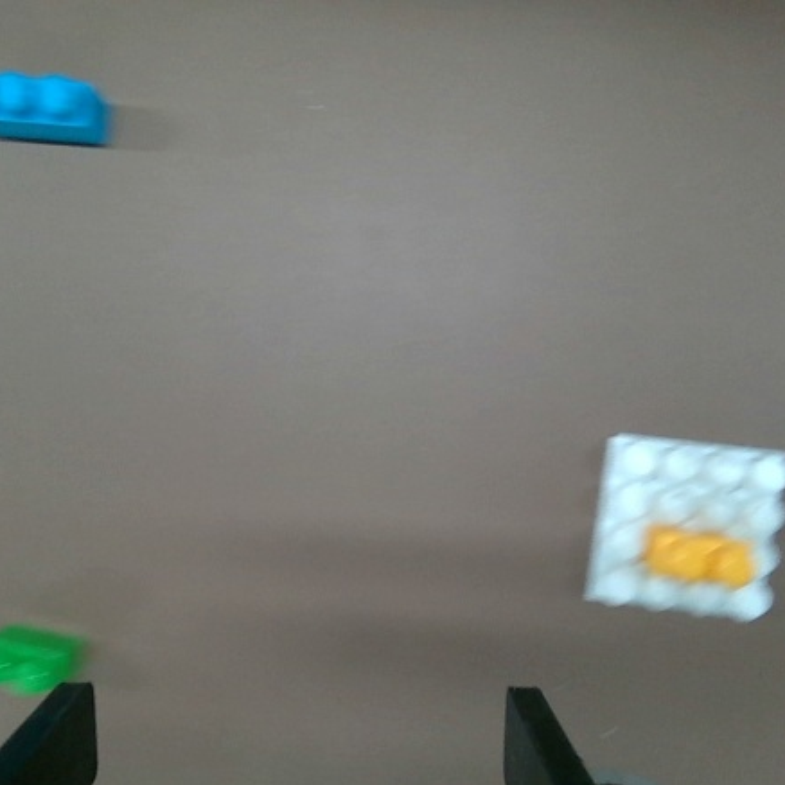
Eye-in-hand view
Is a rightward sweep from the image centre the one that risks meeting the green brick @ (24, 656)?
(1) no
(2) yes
(1)
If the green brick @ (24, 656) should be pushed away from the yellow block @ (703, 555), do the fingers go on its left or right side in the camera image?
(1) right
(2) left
(1)
